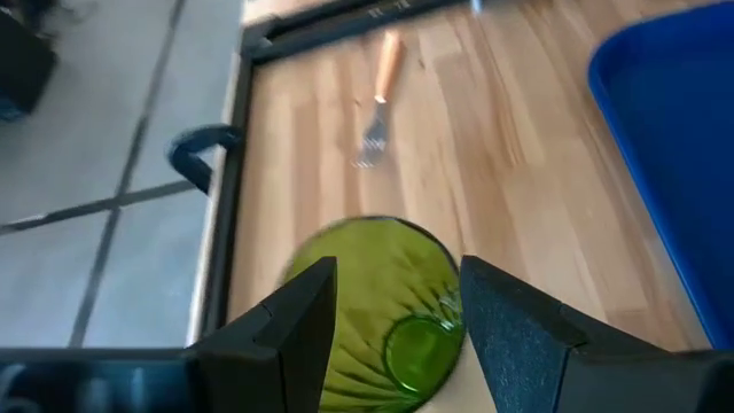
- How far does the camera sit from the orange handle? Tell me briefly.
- Roughly 471 mm from the viewpoint.
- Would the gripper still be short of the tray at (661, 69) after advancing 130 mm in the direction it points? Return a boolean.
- true
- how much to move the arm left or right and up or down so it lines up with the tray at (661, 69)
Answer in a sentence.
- Shift it 266 mm to the right and 62 mm up.
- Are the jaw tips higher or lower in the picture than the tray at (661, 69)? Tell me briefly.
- The jaw tips are lower in the picture.
